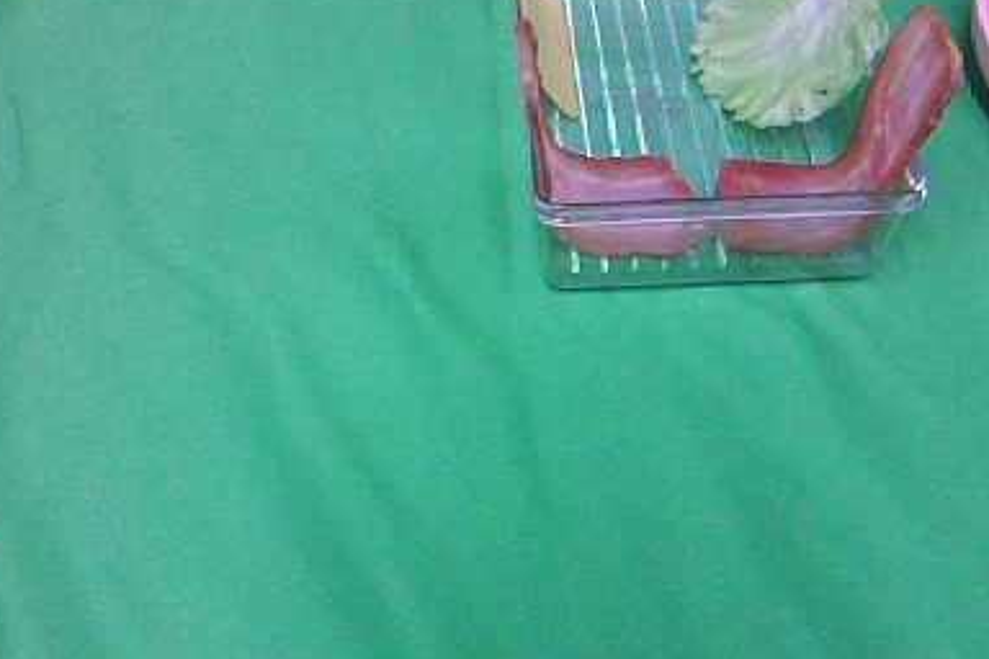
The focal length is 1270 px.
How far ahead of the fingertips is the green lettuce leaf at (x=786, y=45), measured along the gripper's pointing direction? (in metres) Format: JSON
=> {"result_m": 0.396}
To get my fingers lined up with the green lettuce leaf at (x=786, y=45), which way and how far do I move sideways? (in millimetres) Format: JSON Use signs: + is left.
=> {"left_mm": -121}
